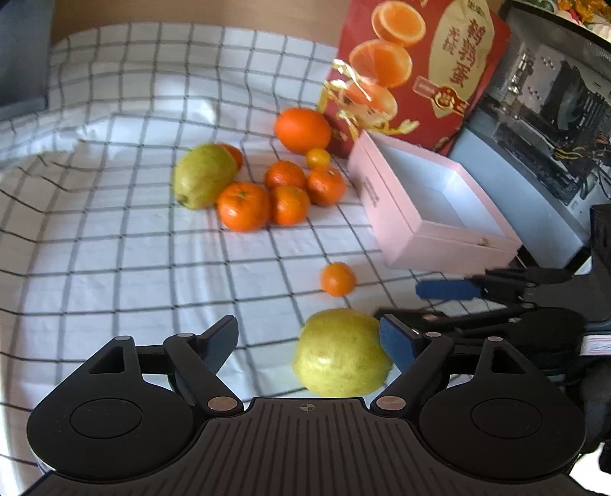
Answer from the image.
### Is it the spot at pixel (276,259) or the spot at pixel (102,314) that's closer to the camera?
The nearer one is the spot at pixel (102,314).

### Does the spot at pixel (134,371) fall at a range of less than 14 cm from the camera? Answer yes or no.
yes

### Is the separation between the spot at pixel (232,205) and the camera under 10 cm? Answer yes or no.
no

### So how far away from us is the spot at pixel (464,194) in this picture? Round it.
Its depth is about 41 cm.

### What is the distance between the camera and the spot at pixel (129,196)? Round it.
The camera is 25 cm from the spot at pixel (129,196).

